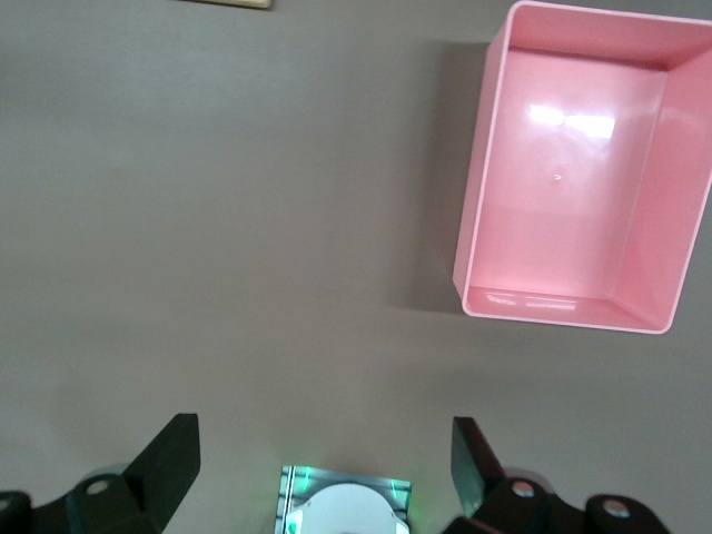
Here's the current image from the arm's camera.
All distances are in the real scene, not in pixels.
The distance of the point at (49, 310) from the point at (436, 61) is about 61.0 cm.
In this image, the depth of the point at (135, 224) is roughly 56.3 cm.
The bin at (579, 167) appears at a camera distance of 54.5 cm.
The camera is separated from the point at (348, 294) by 58.3 cm.
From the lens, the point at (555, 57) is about 51.6 cm away.
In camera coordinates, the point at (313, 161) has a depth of 54.6 cm.
